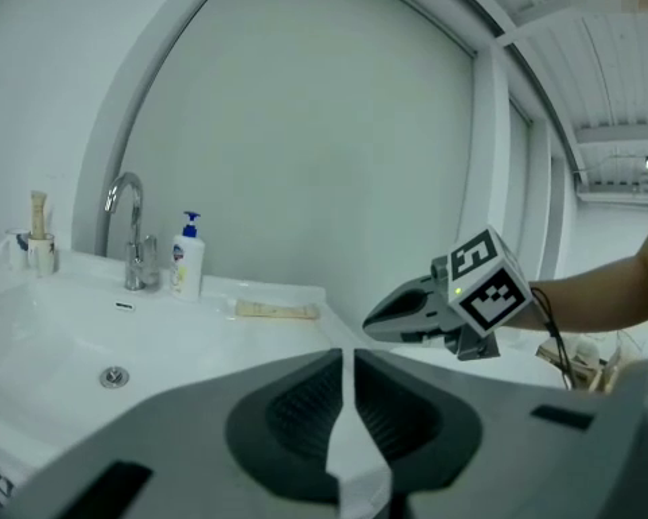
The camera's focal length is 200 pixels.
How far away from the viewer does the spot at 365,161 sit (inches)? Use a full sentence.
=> In camera coordinates, the spot at 365,161 has a depth of 29.9 inches.
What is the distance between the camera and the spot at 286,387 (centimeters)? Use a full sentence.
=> In camera coordinates, the spot at 286,387 has a depth of 6.8 centimeters.
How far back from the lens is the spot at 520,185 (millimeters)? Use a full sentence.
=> The range from the camera to the spot at 520,185 is 1250 millimeters.
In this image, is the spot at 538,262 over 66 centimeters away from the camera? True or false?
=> true
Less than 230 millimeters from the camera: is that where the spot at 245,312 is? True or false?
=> false
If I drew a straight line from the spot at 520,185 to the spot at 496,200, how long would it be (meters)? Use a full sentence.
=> The distance separating the spot at 520,185 and the spot at 496,200 is roughly 0.927 meters.
